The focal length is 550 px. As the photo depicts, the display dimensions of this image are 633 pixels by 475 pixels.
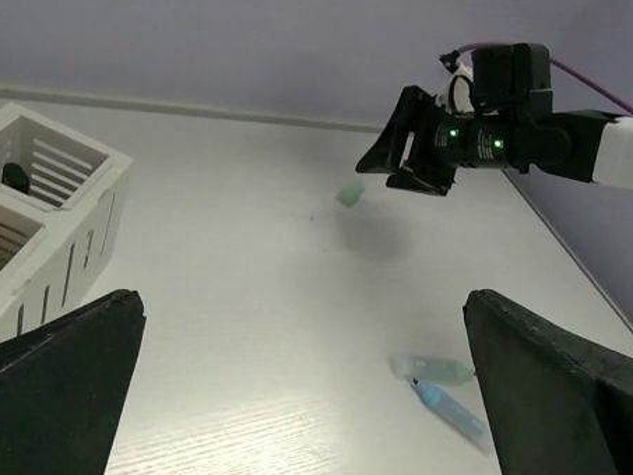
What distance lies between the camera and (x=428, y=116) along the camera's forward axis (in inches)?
23.68

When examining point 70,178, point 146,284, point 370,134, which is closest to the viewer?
point 70,178

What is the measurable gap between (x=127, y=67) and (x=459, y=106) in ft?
1.395

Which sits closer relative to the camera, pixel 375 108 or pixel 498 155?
pixel 498 155

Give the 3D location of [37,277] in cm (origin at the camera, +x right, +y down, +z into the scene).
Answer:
(-17.6, 2.5, 34.5)

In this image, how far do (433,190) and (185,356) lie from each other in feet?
1.119

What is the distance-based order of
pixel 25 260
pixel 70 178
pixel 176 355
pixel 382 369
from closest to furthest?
pixel 25 260
pixel 70 178
pixel 176 355
pixel 382 369

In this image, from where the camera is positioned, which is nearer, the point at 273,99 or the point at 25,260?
the point at 25,260

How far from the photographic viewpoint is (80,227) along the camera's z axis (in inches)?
15.21

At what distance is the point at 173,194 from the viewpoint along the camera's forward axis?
0.619 meters

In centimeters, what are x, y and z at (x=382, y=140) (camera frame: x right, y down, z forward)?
(7.7, -11.3, 63.8)

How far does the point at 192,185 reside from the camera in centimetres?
64.1

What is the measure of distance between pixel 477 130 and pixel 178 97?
431mm

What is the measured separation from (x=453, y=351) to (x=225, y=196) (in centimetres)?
32.0

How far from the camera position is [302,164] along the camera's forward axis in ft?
2.473

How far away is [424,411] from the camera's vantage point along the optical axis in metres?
0.548

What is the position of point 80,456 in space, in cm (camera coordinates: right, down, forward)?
(-4.9, 4.6, 11.4)

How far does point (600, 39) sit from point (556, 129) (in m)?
0.538

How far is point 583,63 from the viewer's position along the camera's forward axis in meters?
0.916

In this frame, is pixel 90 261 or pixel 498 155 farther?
pixel 498 155

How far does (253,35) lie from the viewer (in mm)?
745

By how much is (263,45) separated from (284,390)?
48.5cm

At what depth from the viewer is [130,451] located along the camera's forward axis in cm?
41.7
